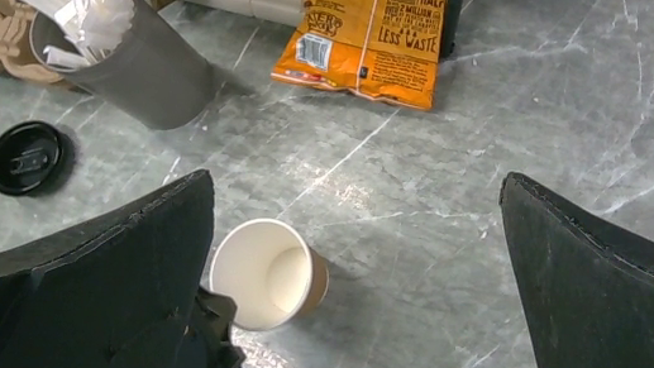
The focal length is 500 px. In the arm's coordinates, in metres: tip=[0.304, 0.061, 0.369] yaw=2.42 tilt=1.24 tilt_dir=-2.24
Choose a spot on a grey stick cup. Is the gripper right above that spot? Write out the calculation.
Grey stick cup: pixel (154, 76)
Going straight down, the gripper lands at: (430, 271)
Gap right in the picture ≈ -0.260 m
Gap up in the picture ≈ 0.180 m
Picture right, in the arm's axes = (cos(yaw), sin(yaw)) = (cos(2.42), sin(2.42)) = (-0.751, 0.661)
Picture up, in the arm's axes = (-sin(yaw), cos(yaw)) = (-0.661, -0.751)
Move = gap right × picture right + gap up × picture up = -0.260 × (-0.751, 0.661) + 0.180 × (-0.661, -0.751) = (0.076, -0.307) m
Target = tip + move = (0.304, 0.061) + (0.076, -0.307) = (0.380, -0.246) m
Length of the move = √(0.076² + (-0.307)²) = 0.316 m
Lined up (within 0.02 m)? 0.316 ≥ 0.02, so no
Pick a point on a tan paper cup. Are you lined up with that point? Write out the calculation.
Tan paper cup: pixel (272, 275)
Going straight down, the gripper lands at: (430, 271)
Gap right in the picture ≈ -0.157 m
Gap up in the picture ≈ -0.003 m
Picture right, in the arm's axes = (cos(yaw), sin(yaw)) = (cos(2.42), sin(2.42)) = (-0.751, 0.661)
Picture up, in the arm's axes = (-sin(yaw), cos(yaw)) = (-0.661, -0.751)
Move = gap right × picture right + gap up × picture up = -0.157 × (-0.751, 0.661) + (-0.003) × (-0.661, -0.751) = (0.120, -0.102) m
Target = tip + move = (0.304, 0.061) + (0.120, -0.102) = (0.424, -0.041) m
Length of the move = √(0.120² + (-0.102)²) = 0.157 m
Lined up (within 0.02 m)? 0.157 ≥ 0.02, so no
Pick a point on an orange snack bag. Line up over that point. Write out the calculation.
Orange snack bag: pixel (364, 41)
Going straight down, the gripper lands at: (430, 271)
Gap right in the picture ≈ -0.056 m
Gap up in the picture ≈ 0.223 m
Picture right, in the arm's axes = (cos(yaw), sin(yaw)) = (cos(2.42), sin(2.42)) = (-0.751, 0.661)
Picture up, in the arm's axes = (-sin(yaw), cos(yaw)) = (-0.661, -0.751)
Move = gap right × picture right + gap up × picture up = -0.056 × (-0.751, 0.661) + 0.223 × (-0.661, -0.751) = (-0.105, -0.204) m
Target = tip + move = (0.304, 0.061) + (-0.105, -0.204) = (0.199, -0.143) m
Length of the move = √((-0.105)² + (-0.204)²) = 0.229 m
Lined up before moving (within 0.02 m)? 0.229 ≥ 0.02, so no
